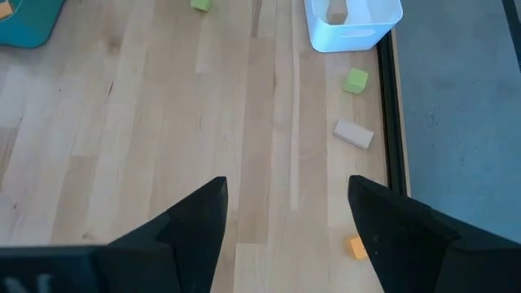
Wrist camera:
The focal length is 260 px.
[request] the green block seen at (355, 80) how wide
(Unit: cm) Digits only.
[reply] 3.7
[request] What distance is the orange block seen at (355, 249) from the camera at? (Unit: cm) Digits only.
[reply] 38.8
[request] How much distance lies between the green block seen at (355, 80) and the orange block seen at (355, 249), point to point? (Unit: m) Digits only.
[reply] 0.273
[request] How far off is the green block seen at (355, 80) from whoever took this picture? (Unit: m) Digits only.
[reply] 0.448
